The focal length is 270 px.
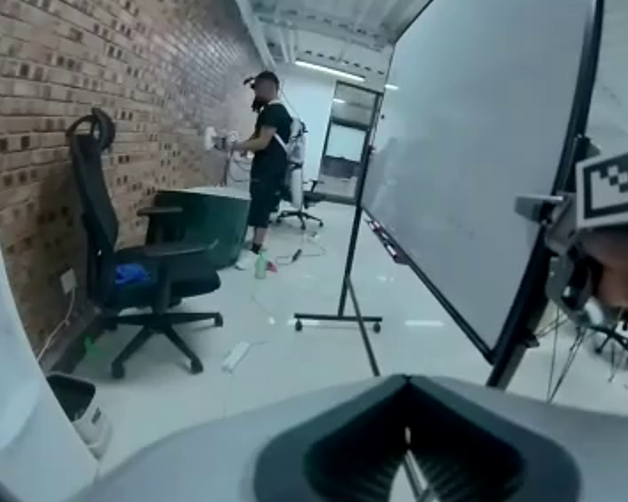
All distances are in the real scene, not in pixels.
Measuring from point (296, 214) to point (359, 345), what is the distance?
2.562 metres

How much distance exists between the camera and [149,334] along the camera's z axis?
1.214 m

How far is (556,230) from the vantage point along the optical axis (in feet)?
0.571

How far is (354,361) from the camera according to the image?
4.388ft

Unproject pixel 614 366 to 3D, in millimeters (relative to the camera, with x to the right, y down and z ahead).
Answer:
(2161, 929, 1087)

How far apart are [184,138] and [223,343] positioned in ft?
5.326

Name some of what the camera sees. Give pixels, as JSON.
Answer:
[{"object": "whiteboard", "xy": [490, 133]}]

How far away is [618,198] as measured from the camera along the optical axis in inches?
4.40

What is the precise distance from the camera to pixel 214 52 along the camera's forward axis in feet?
6.743

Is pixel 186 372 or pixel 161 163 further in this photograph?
pixel 161 163

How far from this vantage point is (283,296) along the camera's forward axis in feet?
6.174

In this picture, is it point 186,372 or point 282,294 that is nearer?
point 186,372

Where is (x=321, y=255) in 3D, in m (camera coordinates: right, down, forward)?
(0.067, 0.044, 2.695)

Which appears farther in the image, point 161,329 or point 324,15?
point 324,15

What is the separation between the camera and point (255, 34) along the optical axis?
2.747 meters

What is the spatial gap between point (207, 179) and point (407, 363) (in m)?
2.547

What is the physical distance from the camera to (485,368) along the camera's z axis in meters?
1.280

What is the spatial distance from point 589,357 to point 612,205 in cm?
226.9
